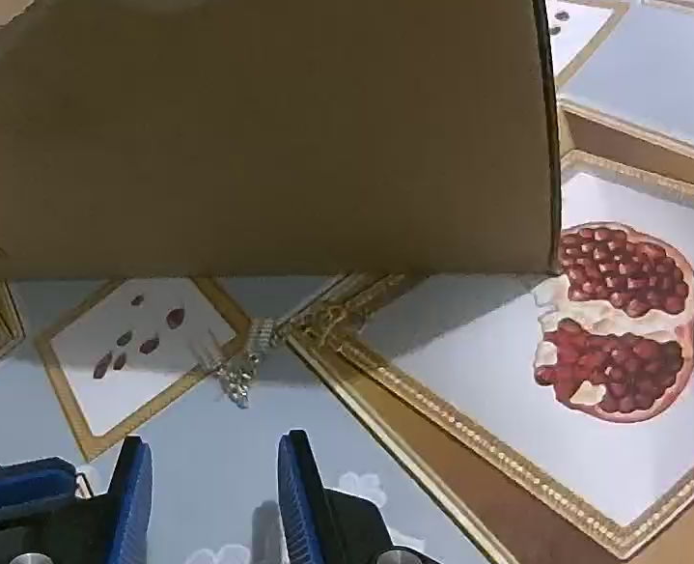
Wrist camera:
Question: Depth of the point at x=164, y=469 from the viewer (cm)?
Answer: 16.5 cm

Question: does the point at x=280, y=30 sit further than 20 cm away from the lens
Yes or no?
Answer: No

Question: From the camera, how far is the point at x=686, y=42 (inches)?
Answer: 8.4 in

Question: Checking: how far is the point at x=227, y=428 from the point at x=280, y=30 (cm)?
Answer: 11.1 cm

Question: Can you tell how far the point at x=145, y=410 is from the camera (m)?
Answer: 0.181 m

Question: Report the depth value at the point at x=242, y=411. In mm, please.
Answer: 172 mm

